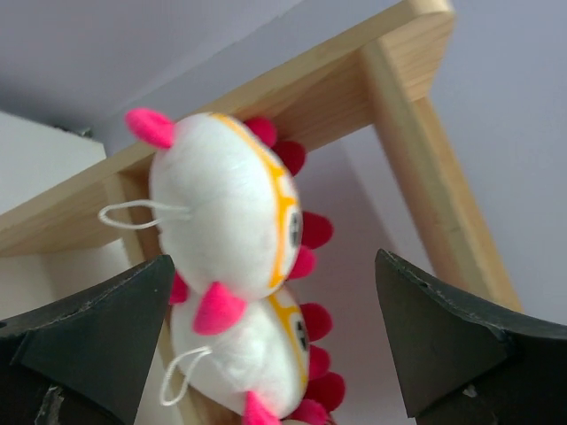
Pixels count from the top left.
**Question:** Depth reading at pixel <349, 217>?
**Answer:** Approximately 48.3 cm.

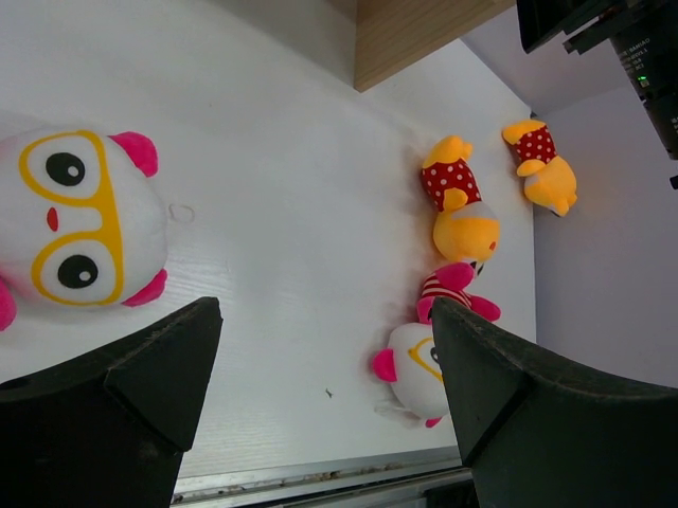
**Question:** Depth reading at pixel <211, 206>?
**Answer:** Approximately 38.9 cm.

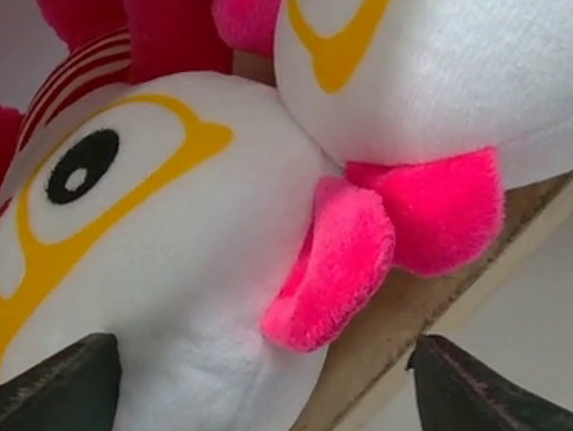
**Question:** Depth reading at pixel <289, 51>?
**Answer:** Approximately 14.6 cm.

